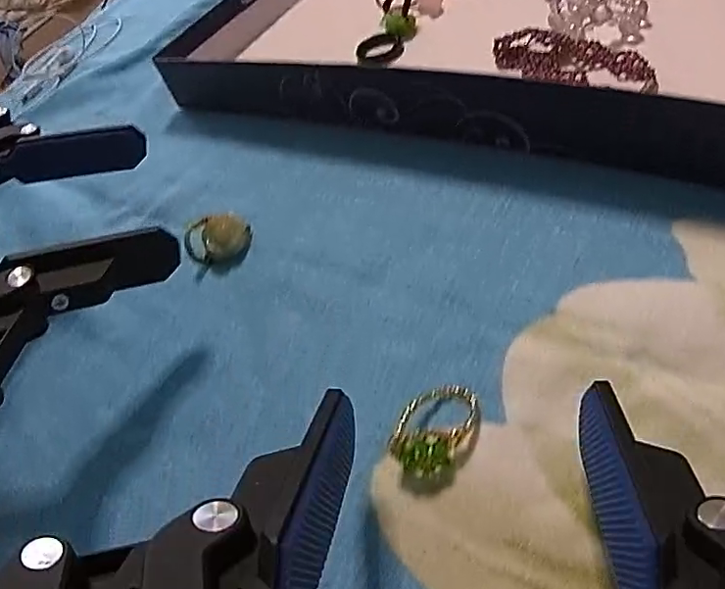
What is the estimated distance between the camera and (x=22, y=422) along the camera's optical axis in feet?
0.653

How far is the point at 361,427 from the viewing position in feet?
0.500

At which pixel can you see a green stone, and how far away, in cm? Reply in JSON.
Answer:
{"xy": [437, 440], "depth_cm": 13.9}

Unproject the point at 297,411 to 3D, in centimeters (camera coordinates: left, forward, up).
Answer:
(1.8, 16.3, -3.2)

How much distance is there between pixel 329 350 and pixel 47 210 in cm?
20.6

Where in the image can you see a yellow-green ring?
(217, 239)

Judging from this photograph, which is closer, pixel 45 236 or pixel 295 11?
pixel 45 236

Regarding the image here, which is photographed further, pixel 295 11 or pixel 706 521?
pixel 295 11

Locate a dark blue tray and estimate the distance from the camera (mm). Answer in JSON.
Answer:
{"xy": [510, 126], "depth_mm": 186}

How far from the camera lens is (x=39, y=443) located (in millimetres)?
190

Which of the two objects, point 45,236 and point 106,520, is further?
point 45,236

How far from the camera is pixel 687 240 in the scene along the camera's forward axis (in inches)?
5.88

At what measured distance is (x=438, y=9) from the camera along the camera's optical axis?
27.3cm

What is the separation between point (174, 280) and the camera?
21.5 centimetres

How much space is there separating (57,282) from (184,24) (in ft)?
0.956

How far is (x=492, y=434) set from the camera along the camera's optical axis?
138mm

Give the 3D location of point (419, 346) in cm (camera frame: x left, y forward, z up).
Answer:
(-1.5, 16.1, -1.4)

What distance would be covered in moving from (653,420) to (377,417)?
6.8 cm

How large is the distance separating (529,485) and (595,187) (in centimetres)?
9.5

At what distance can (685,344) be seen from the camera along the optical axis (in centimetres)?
13.2
